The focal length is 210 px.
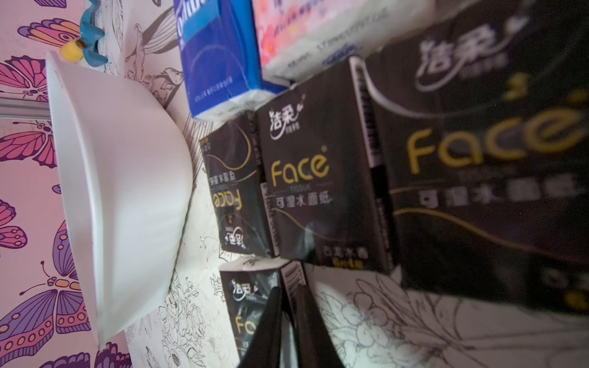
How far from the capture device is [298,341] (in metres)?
0.073

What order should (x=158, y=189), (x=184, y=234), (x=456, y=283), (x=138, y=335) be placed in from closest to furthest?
(x=456, y=283), (x=158, y=189), (x=184, y=234), (x=138, y=335)

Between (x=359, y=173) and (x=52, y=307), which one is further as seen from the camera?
(x=52, y=307)

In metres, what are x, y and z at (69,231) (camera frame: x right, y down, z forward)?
(-0.272, 0.060, 0.255)

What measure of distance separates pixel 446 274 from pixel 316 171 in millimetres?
43

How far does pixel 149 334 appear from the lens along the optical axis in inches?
13.23

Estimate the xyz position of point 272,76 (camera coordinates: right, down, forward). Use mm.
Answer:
(-7, -38, 81)

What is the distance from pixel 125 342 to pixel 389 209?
2.451ft

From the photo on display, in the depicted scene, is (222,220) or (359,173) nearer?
(359,173)

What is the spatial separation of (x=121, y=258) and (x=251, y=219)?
0.410 ft

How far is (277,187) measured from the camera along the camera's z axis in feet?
0.275

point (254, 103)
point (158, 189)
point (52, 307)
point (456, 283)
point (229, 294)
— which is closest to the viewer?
point (456, 283)

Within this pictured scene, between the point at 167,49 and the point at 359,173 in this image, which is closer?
the point at 359,173

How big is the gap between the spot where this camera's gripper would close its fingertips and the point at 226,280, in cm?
3.7

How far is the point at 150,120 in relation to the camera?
14.9 centimetres

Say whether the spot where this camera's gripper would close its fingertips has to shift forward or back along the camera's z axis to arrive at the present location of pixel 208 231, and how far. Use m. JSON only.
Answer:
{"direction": "forward", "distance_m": 0.077}

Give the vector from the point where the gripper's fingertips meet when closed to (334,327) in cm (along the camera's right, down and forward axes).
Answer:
(2.2, 1.7, 0.7)

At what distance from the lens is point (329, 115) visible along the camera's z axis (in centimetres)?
6.5

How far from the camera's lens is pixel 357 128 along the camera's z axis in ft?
0.198

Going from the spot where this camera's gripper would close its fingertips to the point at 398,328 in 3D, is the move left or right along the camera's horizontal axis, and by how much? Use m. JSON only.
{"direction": "right", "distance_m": 0.043}

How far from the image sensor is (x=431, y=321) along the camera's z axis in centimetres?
7.5

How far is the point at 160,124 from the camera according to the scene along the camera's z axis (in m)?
0.154

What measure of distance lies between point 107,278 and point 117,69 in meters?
0.243

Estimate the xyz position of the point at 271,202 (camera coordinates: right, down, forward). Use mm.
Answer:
(-8, 9, 89)

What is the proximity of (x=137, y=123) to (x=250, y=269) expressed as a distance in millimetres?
119

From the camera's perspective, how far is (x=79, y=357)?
46.6 centimetres

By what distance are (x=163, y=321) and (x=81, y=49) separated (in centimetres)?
42.2
